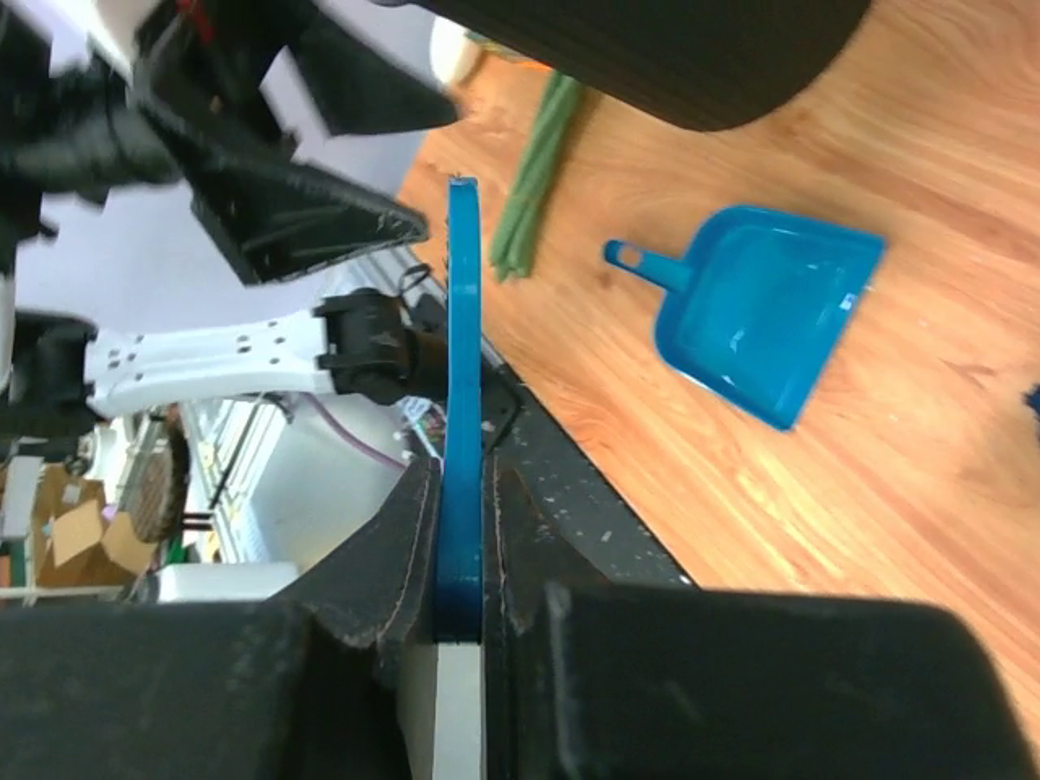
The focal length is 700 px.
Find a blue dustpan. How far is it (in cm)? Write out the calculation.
Pixel: (767, 280)
Endpoints: (681, 371), (765, 209)
Apparent span = √((765 - 681)² + (371 - 209)²) = 182 px
True span ≈ 11.8 cm
Distance = focal length · true span / apparent span = 700 · 11.8 / 182 = 45.4 cm
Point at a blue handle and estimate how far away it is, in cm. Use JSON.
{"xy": [652, 267], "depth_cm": 50.3}
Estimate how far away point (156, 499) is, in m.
1.775
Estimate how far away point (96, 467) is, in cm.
144.4
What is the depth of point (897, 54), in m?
0.409
